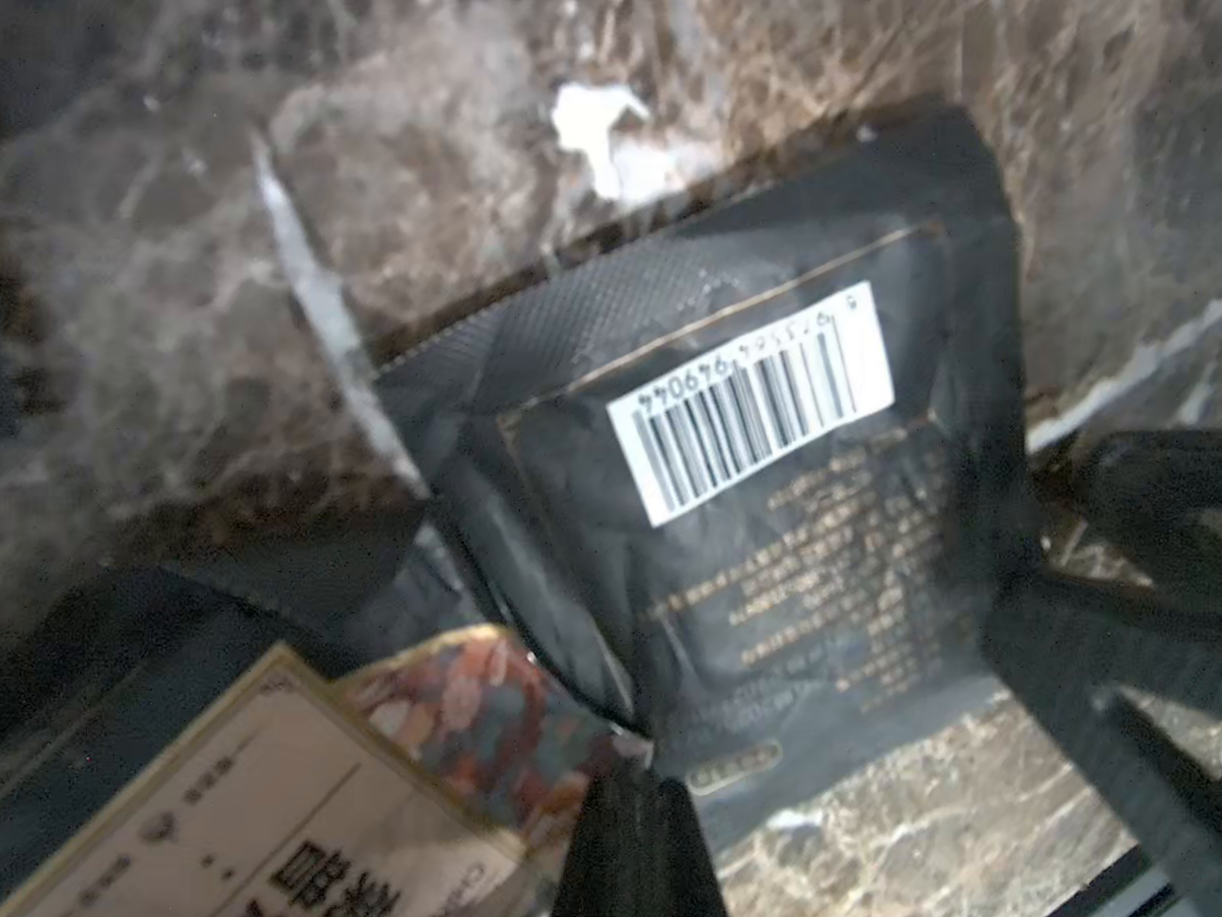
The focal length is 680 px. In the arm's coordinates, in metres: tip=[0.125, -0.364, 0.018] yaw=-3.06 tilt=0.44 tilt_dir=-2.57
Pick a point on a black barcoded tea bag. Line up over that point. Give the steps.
Black barcoded tea bag: pixel (746, 484)
Where the gripper would land: (639, 786)
Error right in the picture ≈ 0.010 m
Error up in the picture ≈ 0.045 m
Picture right, in the arm's axes = (cos(yaw), sin(yaw)) = (cos(-3.06), sin(-3.06)) = (-0.997, -0.082)
Picture up, in the arm's axes = (-sin(yaw), cos(yaw)) = (0.082, -0.997)
Move = error right × picture right + error up × picture up = 0.010 × (-0.997, -0.082) + 0.045 × (0.082, -0.997) = (-0.006, -0.046) m
Goal = tip + move = (0.125, -0.364) + (-0.006, -0.046) = (0.119, -0.410) m
Length of the move = √((-0.006)² + (-0.046)²) = 0.046 m
Lined up before the move (within 0.02 m)? 0.046 ≥ 0.02, so no
